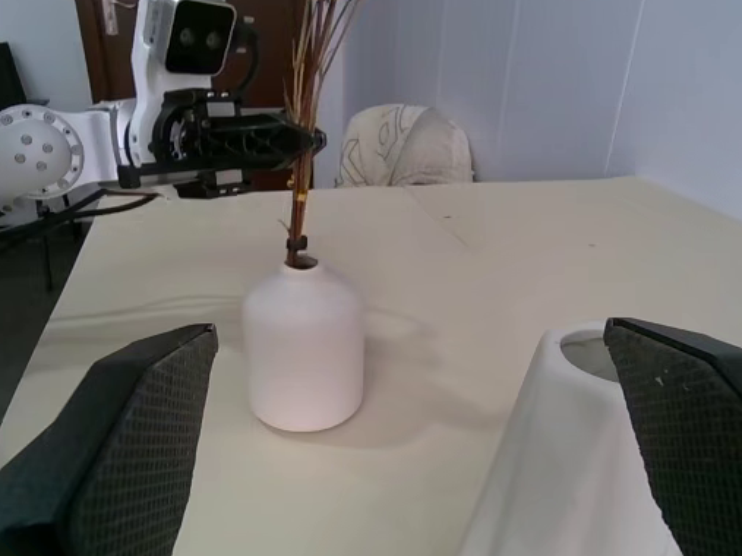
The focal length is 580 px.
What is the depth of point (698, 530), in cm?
7.6
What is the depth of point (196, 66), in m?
0.336
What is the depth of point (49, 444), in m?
0.063
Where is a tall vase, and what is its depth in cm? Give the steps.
Location: (305, 313)
Edge pixels: (301, 270), (308, 431)
Apparent size = sqrt((308 - 301)**2 + (431 - 270)**2) = 161 px
Physical size ~ 10.1 cm
Depth = focal length * physical size / apparent size = 580 * 10.1 / 161 = 36.4 cm
